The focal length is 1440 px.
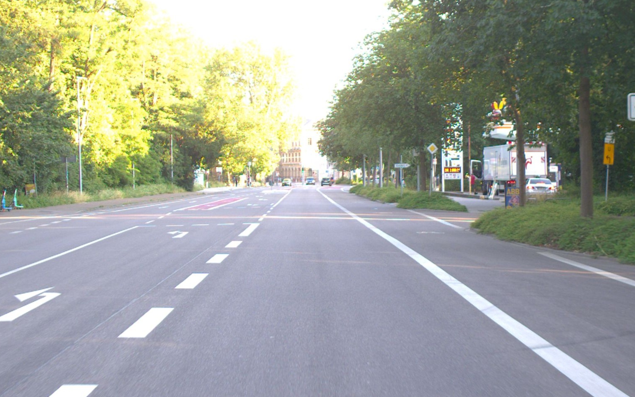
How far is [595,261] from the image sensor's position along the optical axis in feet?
90.2

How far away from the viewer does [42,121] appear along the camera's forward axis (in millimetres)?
74581

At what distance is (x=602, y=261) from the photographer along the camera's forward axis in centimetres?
2750

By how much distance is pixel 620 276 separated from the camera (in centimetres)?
2357

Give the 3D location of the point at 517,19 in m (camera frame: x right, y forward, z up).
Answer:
(3.86, 27.76, 3.43)

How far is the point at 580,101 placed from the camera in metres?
33.7

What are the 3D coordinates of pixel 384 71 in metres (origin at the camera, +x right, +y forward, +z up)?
(3.26, 69.75, 6.13)

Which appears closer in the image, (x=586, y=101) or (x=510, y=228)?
(x=586, y=101)

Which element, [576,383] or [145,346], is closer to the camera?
[576,383]

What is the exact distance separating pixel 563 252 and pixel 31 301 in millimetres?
14929

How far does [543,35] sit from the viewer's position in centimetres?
3193

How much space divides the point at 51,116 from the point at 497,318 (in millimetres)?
60447

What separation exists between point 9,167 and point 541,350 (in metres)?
60.5

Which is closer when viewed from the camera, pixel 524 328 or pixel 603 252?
pixel 524 328

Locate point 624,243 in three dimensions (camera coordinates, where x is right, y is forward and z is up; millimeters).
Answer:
(5986, 28096, -865)

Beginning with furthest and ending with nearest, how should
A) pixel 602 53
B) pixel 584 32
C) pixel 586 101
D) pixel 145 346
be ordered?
pixel 586 101 → pixel 602 53 → pixel 584 32 → pixel 145 346

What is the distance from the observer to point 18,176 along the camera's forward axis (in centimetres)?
7817

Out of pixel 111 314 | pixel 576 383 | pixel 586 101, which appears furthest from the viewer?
pixel 586 101

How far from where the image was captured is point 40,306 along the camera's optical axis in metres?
17.5

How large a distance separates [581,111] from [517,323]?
18.9 metres

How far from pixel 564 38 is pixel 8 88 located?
4663cm

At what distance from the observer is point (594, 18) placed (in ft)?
91.1

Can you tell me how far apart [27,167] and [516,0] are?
4669 cm
